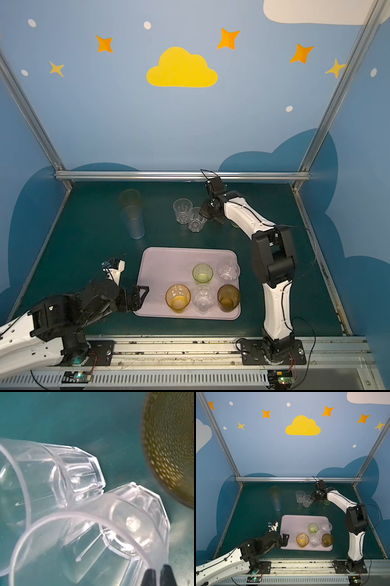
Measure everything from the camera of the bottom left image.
The depth of point <90, 422> is 8 inches.
The depth of point <58, 414> is 9 inches.
The depth of point <119, 416> is 8 inches.
